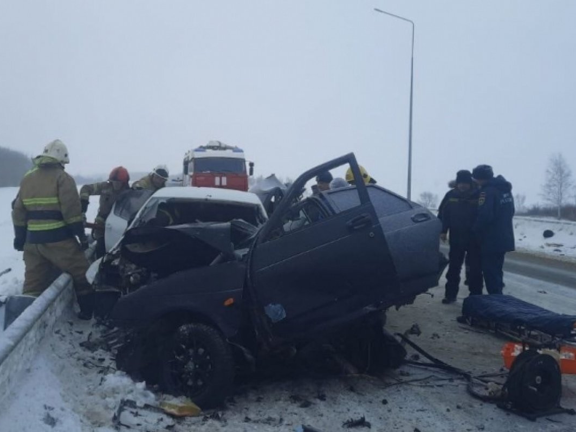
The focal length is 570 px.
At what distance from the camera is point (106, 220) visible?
866cm

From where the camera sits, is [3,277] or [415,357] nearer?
[415,357]

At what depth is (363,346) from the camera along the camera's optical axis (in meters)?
5.32

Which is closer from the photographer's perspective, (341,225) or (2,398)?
(2,398)

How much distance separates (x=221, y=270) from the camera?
4.74 metres

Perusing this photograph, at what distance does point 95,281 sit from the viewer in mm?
5691

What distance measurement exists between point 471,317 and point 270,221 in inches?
137

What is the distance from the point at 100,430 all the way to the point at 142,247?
1.83 meters

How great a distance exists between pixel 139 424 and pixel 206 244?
1.58 metres

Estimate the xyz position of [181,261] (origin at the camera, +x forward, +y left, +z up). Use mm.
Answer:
(5069, 943, -404)

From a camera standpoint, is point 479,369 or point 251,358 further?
point 479,369

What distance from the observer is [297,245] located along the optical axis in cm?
468

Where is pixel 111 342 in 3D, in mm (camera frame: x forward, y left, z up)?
(5613, 1741, -1245)

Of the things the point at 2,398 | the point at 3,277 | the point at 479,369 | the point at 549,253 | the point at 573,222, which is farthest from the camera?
the point at 573,222

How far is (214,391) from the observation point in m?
4.43

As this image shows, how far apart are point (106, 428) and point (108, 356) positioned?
5.27 ft

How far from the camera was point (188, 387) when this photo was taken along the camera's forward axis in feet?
14.9

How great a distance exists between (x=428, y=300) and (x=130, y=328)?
5.48 metres

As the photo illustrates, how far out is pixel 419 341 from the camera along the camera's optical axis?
6.61 meters

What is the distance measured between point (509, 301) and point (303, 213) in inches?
116

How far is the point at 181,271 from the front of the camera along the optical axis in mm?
4949

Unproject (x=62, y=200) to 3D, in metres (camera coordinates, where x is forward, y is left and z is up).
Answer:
(6.40, 2.54, 0.18)

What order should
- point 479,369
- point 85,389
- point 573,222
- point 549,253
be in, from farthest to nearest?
point 573,222 > point 549,253 > point 479,369 > point 85,389
